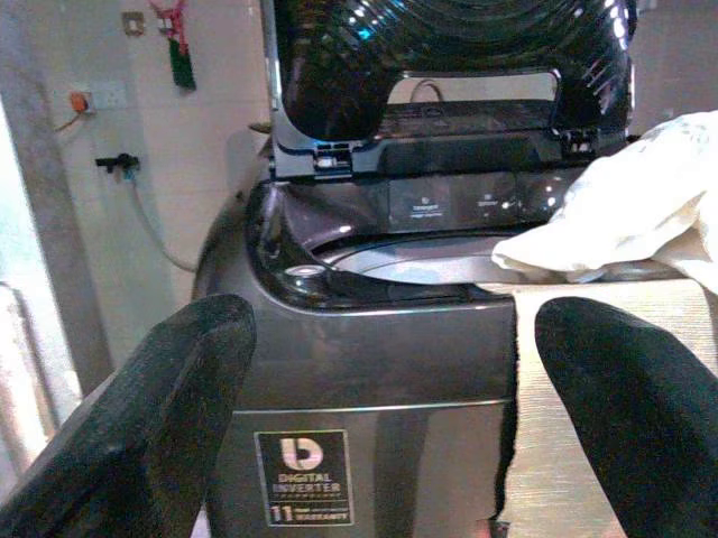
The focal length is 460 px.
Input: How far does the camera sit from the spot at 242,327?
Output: 93 millimetres, roughly.
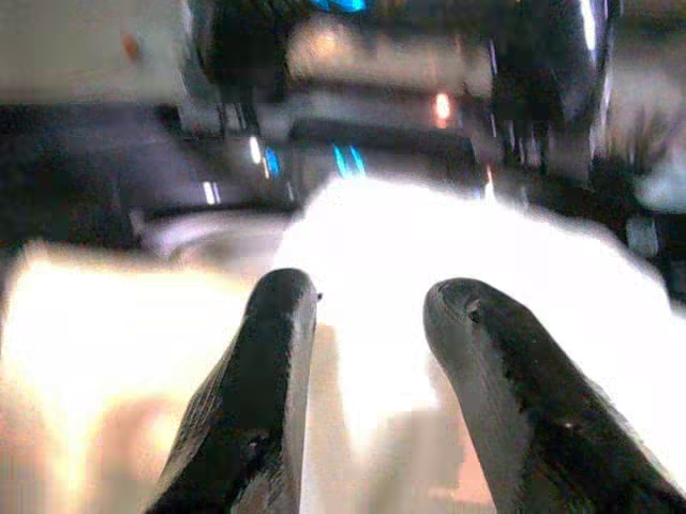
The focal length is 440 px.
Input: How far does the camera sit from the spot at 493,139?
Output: 467 millimetres, roughly.
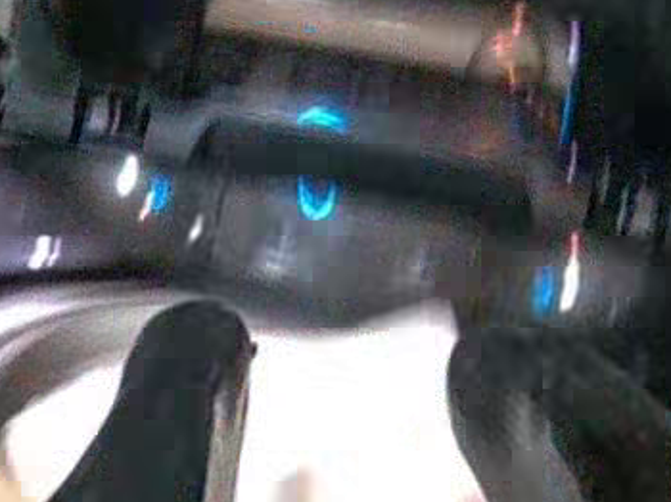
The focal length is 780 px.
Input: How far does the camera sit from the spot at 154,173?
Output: 494 millimetres, roughly.
